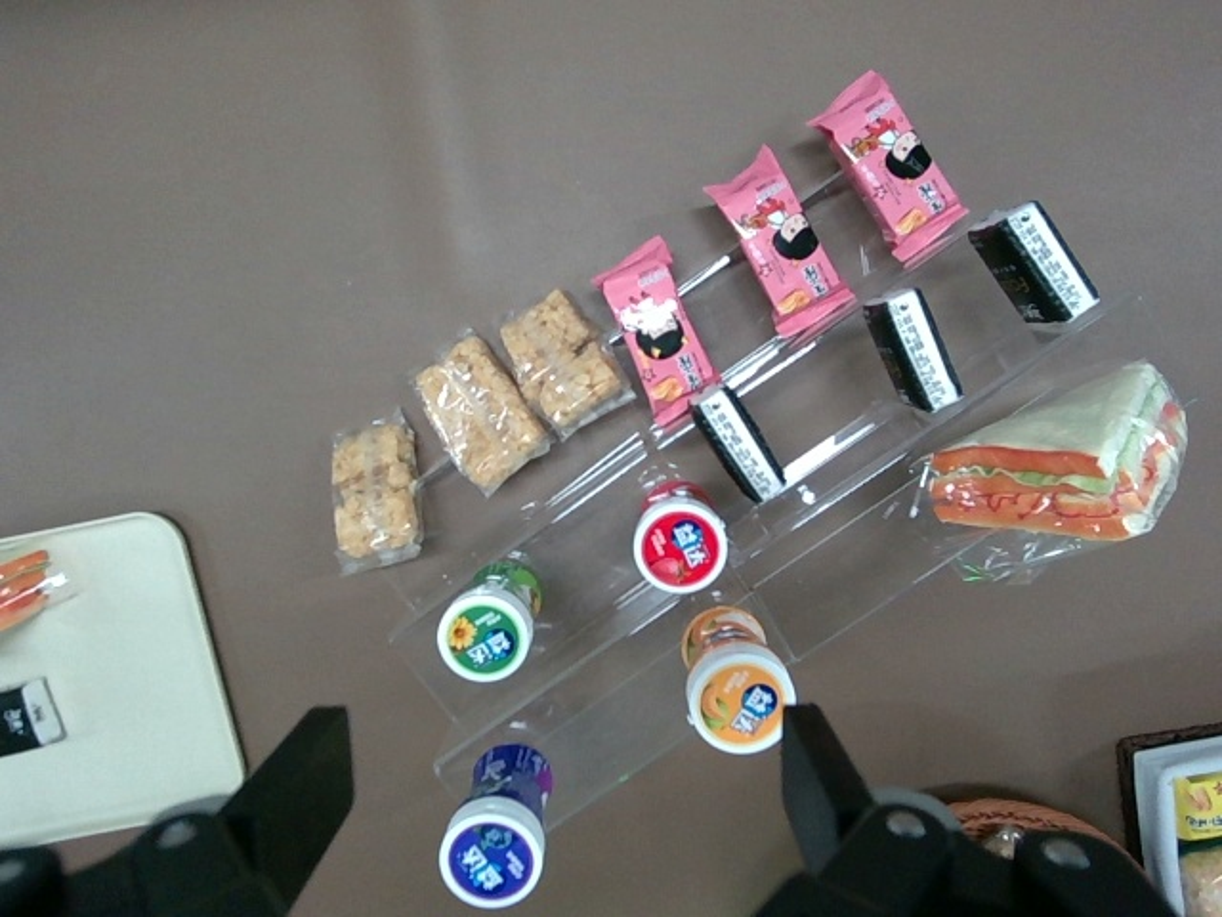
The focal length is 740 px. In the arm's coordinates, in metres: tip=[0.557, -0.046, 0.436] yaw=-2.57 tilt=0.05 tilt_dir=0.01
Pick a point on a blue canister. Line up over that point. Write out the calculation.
Blue canister: at (489, 860)
Where the gripper would land: (634, 470)
Error right in the picture ≈ -0.072 m
Error up in the picture ≈ -0.180 m
Picture right, in the arm's axes = (cos(yaw), sin(yaw)) = (cos(-2.57), sin(-2.57)) = (-0.841, -0.541)
Picture up, in the arm's axes = (-sin(yaw), cos(yaw)) = (0.541, -0.841)
Move = error right × picture right + error up × picture up = -0.072 × (-0.841, -0.541) + (-0.180) × (0.541, -0.841) = (-0.037, 0.190) m
New position = tip + move = (0.557, -0.046) + (-0.037, 0.190) = (0.520, 0.144) m
Distance to move = √((-0.037)² + 0.190²) = 0.194 m
Lined up already (within 0.02 m)? 0.194 ≥ 0.02, so no
